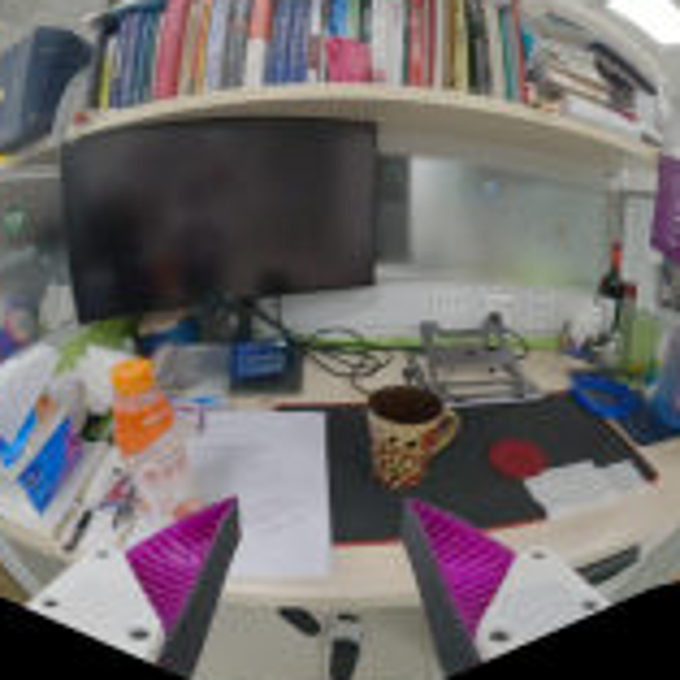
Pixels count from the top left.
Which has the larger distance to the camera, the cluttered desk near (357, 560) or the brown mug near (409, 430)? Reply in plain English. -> The brown mug.
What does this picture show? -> A gripper with two jaws reaches toward a cluttered desk with a monitor, a patterned mug, a bottle and papers, beneath a shelf of books.
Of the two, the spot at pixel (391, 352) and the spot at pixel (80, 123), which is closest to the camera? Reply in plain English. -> The spot at pixel (80, 123) is closer.
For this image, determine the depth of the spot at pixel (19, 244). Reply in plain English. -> Somewhere near 50.4 cm.
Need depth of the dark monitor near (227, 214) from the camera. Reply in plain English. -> It's about 62.5 cm away.
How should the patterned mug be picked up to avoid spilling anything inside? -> Grip it firmly and keep it upright
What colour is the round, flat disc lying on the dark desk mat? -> Red
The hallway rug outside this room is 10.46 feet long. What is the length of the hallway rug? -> 10.46 feet
